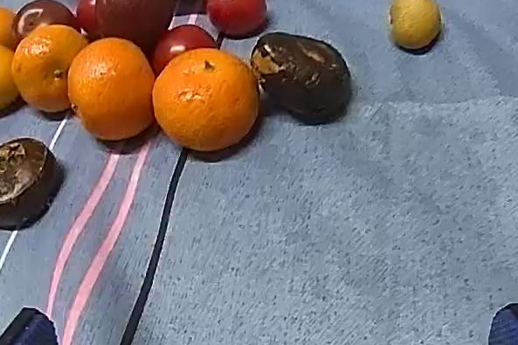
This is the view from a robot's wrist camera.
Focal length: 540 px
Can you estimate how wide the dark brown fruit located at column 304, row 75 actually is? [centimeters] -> ~4 centimeters.
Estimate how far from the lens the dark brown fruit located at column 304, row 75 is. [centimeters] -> ~21 centimeters.
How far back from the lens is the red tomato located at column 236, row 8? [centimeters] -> ~27 centimeters.
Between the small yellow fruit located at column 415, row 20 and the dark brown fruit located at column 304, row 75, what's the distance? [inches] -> ~3 inches.
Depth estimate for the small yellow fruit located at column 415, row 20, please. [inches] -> ~9 inches.
